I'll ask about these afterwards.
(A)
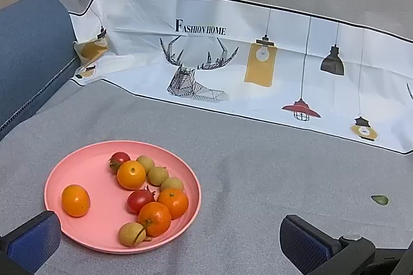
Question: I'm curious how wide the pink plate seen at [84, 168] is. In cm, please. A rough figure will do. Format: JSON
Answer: {"value_cm": 20}

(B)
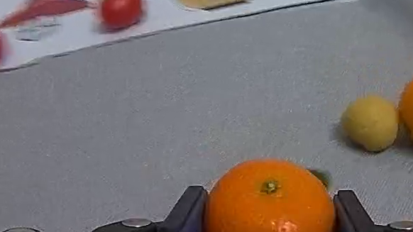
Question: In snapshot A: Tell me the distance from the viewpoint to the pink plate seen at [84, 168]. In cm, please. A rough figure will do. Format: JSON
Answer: {"value_cm": 47}

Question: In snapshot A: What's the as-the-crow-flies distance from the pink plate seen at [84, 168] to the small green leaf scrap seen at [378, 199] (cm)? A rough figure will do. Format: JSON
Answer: {"value_cm": 45}

